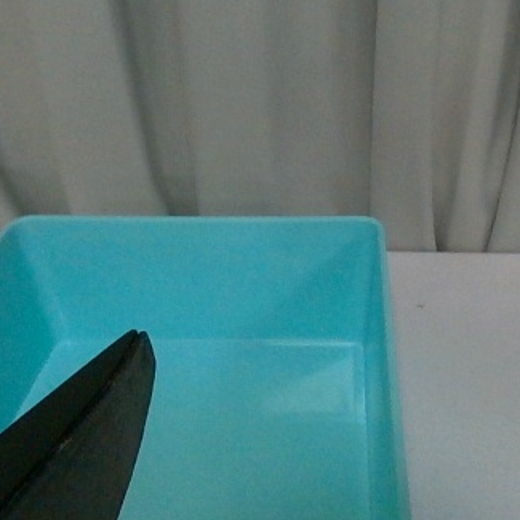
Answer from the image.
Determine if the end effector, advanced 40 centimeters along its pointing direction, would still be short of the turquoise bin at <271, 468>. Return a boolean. false
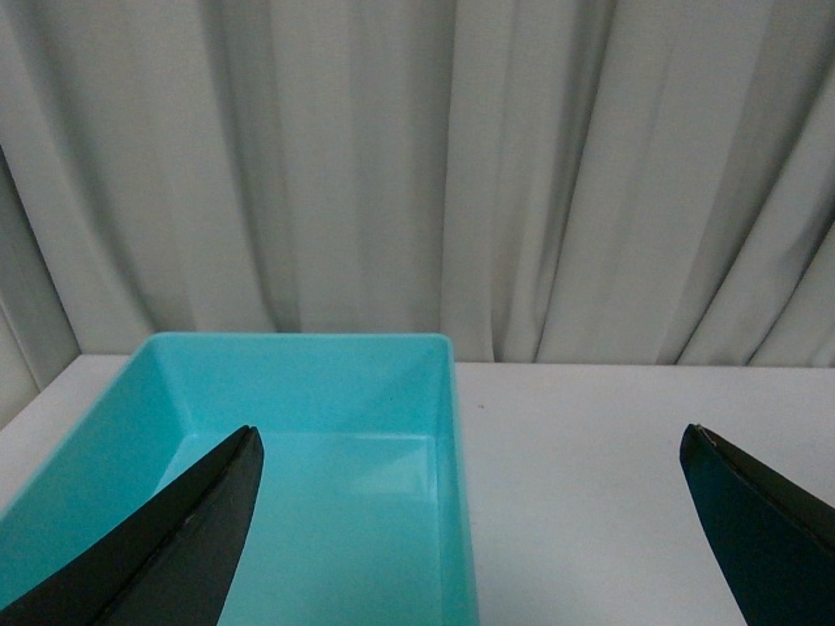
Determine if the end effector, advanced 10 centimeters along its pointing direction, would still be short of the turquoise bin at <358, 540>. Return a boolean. true
